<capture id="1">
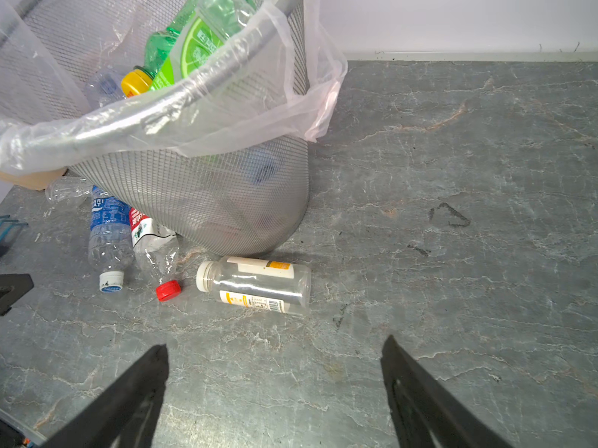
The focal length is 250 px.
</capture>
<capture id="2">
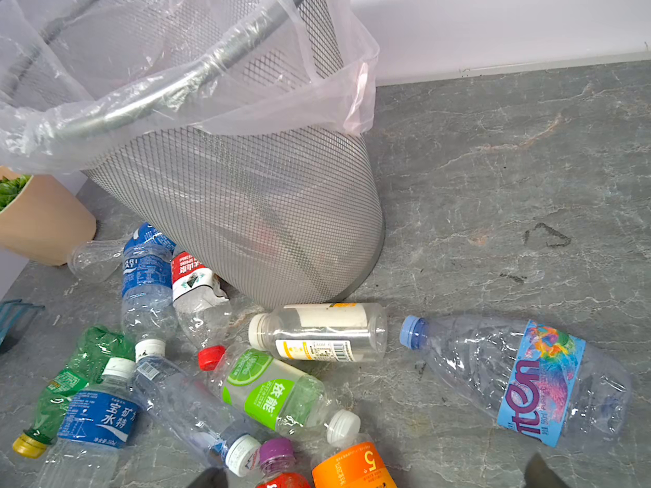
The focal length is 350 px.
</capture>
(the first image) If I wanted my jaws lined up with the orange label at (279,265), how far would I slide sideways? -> 0.9cm right
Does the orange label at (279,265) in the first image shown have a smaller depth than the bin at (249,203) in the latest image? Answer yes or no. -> no
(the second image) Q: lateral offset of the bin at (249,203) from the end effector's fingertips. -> 9.6cm left
